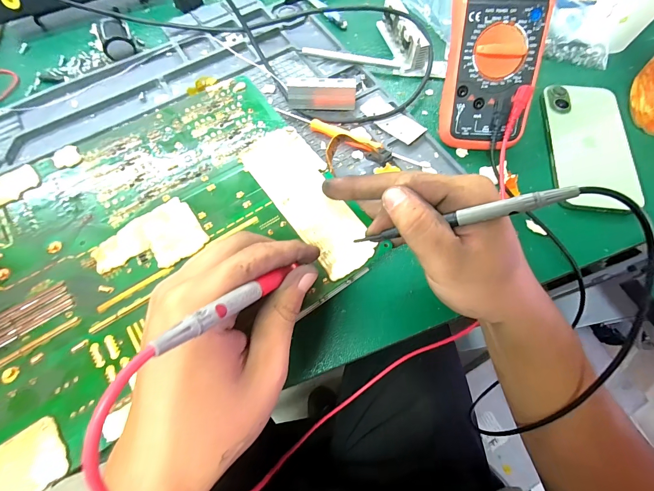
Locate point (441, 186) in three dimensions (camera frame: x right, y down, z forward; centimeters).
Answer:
(6.5, -3.4, 18.1)

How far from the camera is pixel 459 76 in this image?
287mm

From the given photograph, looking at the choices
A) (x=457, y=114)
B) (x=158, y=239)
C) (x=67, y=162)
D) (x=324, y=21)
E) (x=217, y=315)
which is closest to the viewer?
(x=217, y=315)

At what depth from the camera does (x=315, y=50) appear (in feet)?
1.20

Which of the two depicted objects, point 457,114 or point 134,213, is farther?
point 457,114

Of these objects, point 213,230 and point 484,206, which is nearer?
point 484,206

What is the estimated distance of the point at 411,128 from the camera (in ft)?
1.06

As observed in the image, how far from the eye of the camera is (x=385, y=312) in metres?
0.26

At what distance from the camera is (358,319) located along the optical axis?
10.16 inches

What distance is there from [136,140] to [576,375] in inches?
13.92

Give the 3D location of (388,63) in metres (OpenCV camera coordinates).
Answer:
(0.071, -0.210, 0.366)

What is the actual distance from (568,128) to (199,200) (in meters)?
0.35

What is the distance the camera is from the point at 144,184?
234 millimetres

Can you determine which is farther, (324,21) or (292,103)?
(324,21)

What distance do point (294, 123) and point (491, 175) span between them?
20.3 centimetres

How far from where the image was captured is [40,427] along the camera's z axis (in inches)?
6.60

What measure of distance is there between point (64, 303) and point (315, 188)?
0.583 feet

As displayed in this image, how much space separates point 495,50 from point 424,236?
0.710 ft

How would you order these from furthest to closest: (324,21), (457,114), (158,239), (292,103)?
(324,21) > (292,103) > (457,114) > (158,239)

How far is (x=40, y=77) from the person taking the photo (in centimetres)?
37.3

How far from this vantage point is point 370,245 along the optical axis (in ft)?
0.72

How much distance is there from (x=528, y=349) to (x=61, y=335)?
0.29 m

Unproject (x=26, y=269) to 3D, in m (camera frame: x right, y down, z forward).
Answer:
(-0.195, 0.016, 0.206)
